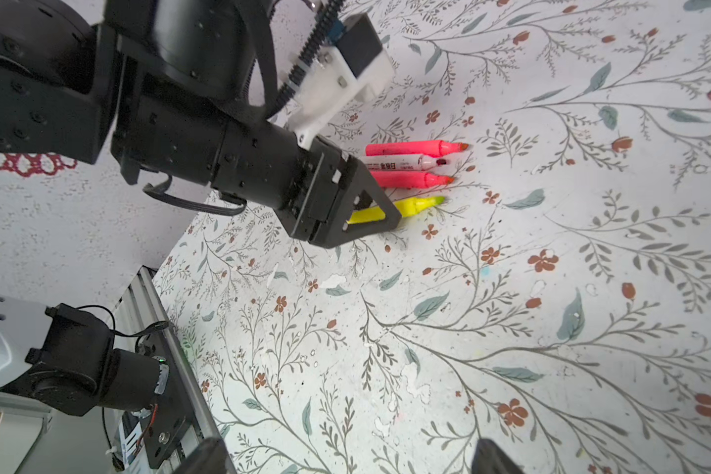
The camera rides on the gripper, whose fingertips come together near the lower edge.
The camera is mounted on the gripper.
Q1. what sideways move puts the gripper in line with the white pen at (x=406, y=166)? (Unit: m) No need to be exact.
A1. 0.06 m to the right

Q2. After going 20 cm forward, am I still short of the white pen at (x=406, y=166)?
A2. yep

